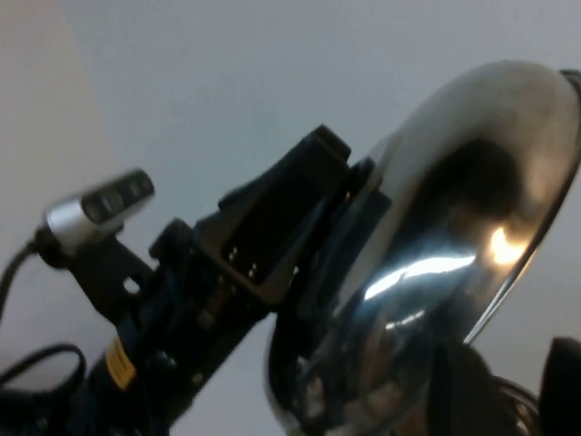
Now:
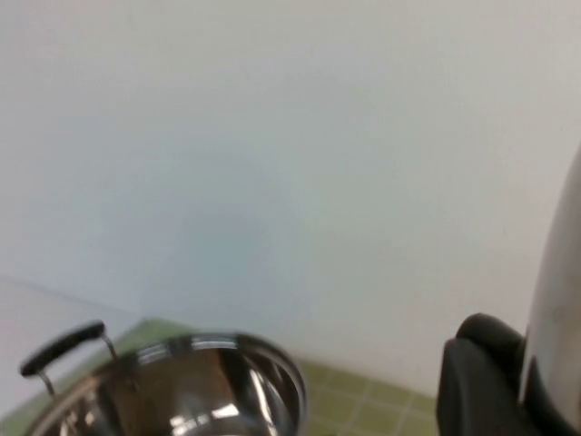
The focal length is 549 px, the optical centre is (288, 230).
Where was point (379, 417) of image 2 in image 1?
out of view
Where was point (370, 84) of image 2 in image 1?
out of view
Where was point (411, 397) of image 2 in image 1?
out of view
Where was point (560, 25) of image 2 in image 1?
out of view
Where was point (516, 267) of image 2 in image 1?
out of view
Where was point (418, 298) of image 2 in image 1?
out of view
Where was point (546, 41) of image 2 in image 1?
out of view
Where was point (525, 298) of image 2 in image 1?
out of view
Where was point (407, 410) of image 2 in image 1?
out of view
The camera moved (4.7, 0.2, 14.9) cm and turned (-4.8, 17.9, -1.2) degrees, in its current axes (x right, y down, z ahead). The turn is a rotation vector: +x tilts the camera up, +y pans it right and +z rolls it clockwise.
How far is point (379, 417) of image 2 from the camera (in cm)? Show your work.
Same point in image 1: out of view, so can't triangulate
Estimated depth ≈ 55.6 cm
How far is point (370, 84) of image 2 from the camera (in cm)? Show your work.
Same point in image 1: out of view, so can't triangulate
Estimated depth ≈ 46.6 cm
